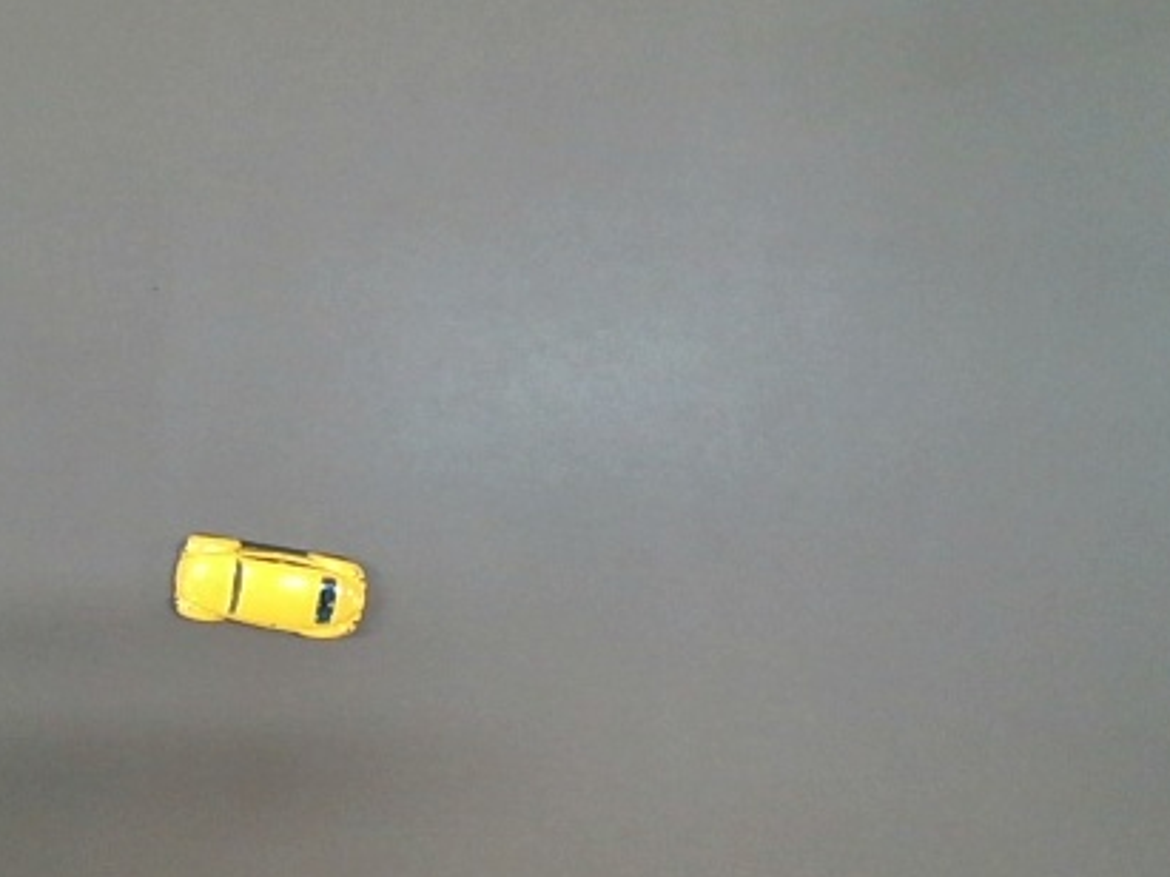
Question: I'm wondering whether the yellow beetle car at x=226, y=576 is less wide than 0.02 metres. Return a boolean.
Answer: false

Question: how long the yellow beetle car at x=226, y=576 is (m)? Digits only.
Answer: 0.10

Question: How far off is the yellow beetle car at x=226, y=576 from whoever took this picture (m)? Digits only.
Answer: 0.60

